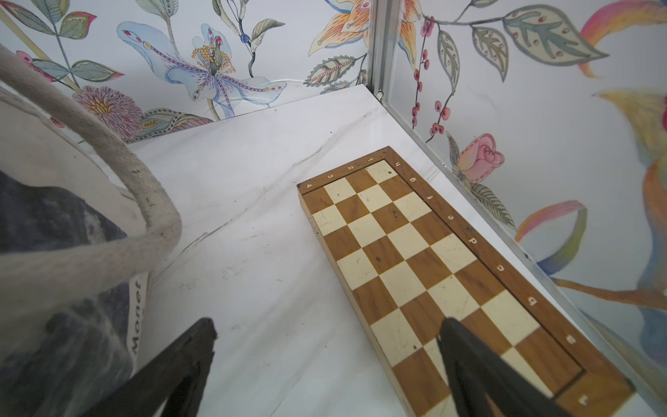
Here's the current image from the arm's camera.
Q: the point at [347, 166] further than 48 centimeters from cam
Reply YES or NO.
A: NO.
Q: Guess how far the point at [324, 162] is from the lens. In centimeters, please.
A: 31.6
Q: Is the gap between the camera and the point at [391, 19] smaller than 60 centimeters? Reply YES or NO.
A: YES.
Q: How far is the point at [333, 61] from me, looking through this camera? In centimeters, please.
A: 43.6
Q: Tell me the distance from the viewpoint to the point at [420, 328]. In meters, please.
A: 0.162
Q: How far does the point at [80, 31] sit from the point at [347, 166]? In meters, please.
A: 0.396
